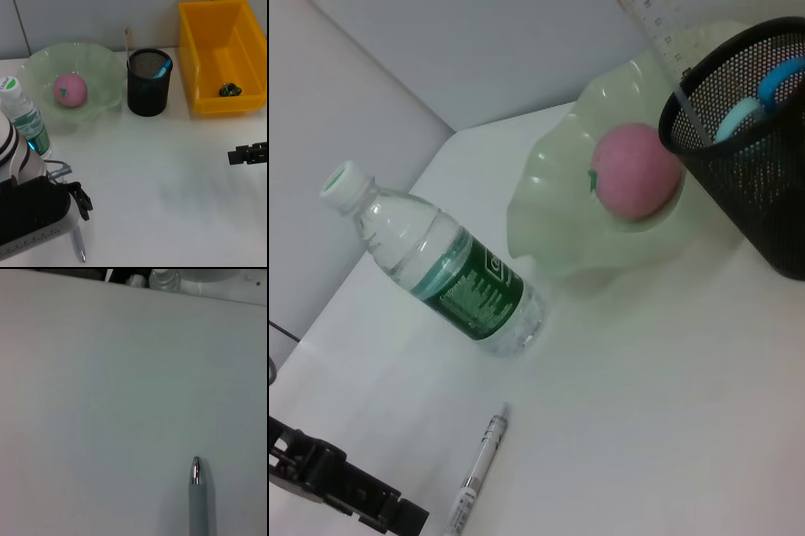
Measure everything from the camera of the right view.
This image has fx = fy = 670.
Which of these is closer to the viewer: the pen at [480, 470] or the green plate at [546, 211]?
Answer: pen
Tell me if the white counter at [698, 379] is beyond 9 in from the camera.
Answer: Yes
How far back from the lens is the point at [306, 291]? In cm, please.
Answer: 87.2
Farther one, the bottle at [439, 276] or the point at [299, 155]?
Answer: point at [299, 155]
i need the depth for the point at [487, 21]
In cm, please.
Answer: 69.5
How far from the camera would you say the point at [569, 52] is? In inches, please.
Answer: 26.3
